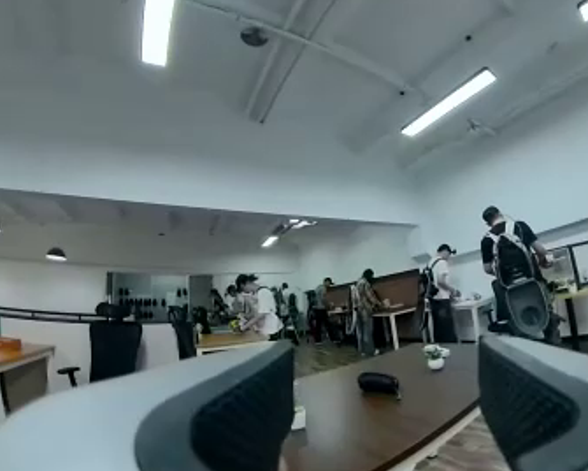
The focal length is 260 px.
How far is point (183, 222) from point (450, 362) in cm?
568.8

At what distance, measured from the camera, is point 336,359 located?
457.5cm

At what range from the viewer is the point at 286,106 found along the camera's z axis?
10.568 feet

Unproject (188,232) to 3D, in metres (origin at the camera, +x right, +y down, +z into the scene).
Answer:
(-2.209, -0.036, 5.754)

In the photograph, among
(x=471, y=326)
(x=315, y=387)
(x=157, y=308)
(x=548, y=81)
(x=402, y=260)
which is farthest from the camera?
(x=157, y=308)

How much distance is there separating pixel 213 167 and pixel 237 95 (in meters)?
0.952

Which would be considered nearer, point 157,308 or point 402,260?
point 402,260

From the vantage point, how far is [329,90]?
2.956 meters

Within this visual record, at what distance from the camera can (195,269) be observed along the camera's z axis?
224.27 inches

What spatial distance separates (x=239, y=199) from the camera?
10.240ft

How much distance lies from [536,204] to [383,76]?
251.5 cm

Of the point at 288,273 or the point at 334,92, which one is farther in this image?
the point at 288,273

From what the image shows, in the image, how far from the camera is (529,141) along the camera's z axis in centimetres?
236.6

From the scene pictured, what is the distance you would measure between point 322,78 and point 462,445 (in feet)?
12.003

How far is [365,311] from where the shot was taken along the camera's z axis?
4568mm

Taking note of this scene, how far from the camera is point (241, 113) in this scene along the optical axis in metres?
3.325

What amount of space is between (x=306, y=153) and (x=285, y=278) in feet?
10.803

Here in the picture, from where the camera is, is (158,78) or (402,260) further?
(402,260)

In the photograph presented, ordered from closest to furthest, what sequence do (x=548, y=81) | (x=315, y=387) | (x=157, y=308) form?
(x=315, y=387) < (x=548, y=81) < (x=157, y=308)

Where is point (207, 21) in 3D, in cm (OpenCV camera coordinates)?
(-96.4, -195.9, 216.9)

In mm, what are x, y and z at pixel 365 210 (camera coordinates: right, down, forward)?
(1026, -368, 3748)

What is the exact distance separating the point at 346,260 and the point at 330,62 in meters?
4.555

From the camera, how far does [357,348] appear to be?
5.190 meters
